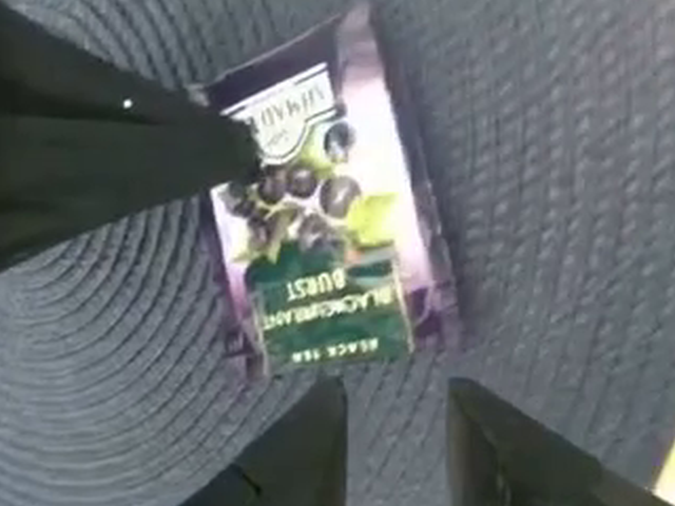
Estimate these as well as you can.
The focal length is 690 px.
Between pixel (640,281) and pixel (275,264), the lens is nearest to pixel (640,281).
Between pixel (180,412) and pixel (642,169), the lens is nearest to pixel (642,169).
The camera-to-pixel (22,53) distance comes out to 0.154 meters.
